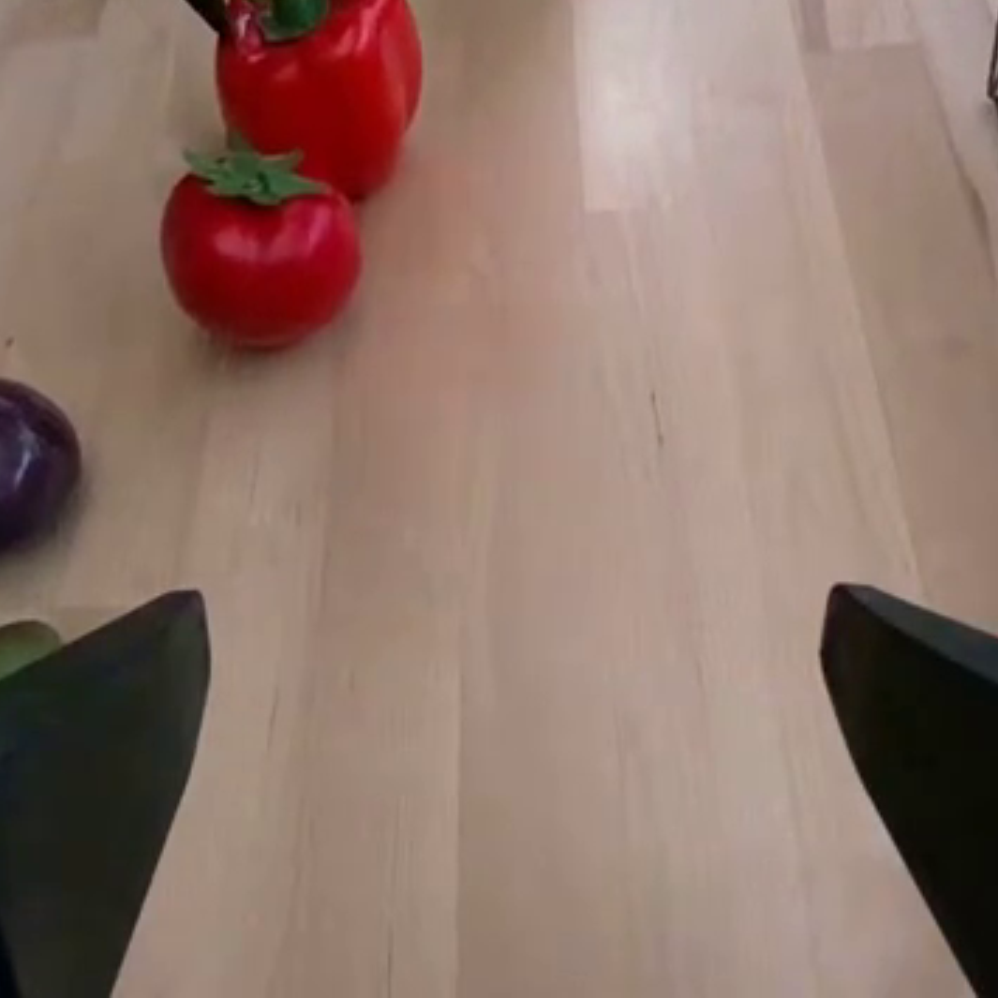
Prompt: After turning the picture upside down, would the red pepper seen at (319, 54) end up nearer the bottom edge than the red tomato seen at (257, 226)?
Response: yes

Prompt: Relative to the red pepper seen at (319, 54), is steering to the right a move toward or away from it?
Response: away from

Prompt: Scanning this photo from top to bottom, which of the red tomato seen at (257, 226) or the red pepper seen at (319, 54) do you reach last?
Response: the red tomato

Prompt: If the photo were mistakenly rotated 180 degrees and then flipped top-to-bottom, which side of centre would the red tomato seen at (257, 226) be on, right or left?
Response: right

